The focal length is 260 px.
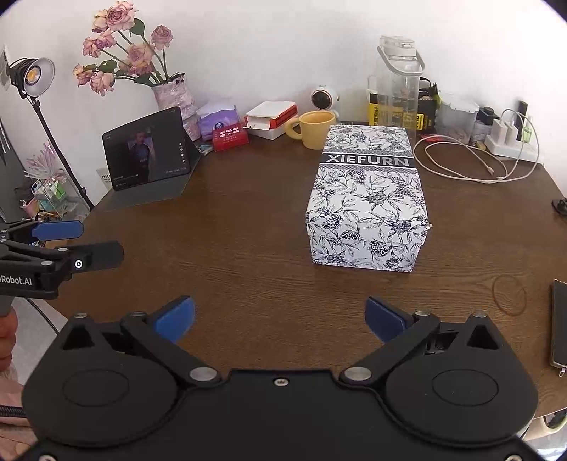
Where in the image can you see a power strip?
[510, 147]

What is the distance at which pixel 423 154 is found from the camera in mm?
511

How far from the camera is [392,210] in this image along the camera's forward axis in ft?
0.972

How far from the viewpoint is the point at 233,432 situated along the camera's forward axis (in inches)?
1.50

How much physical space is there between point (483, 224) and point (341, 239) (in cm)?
26.7

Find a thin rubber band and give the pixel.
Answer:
(509,295)

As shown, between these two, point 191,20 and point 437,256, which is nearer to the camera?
point 437,256

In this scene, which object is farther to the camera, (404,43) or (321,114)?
(321,114)

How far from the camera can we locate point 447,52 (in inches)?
19.71

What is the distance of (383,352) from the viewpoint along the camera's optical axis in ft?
0.208

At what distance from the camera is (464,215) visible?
372 mm

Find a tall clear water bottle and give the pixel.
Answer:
[397,89]

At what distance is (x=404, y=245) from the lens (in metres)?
0.305

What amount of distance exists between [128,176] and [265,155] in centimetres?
40.8

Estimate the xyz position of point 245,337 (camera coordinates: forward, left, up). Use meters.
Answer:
(0.317, 0.043, -0.133)

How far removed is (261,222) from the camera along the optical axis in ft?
1.505

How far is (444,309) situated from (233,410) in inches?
12.91

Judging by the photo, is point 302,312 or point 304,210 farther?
point 304,210

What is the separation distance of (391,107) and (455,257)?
1.197ft

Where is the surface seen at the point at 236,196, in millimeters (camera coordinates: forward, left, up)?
(527, 86, 74)
